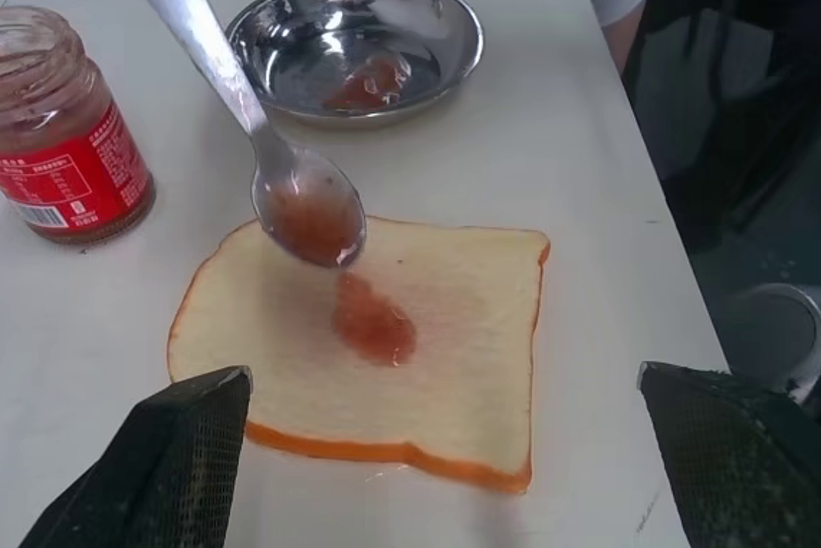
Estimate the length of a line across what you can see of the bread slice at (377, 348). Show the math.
Real size ≈ 13.1 cm
Edges: (170, 330), (531, 362)
Size in pixels = sqrt((531 - 170)^2 + (362 - 330)^2) = 362 px
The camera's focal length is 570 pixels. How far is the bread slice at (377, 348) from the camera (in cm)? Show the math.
Distance from the camera = focal length * real size / size in pixels = 570 * 13.1 / 362 = 20.6 cm
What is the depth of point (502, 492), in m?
0.18
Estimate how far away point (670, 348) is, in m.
0.21
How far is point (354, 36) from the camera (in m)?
0.33
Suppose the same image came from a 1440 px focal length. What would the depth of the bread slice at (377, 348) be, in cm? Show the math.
Distance from the camera = focal length * real size / size in pixels = 1440 * 13.1 / 362 = 52.1 cm
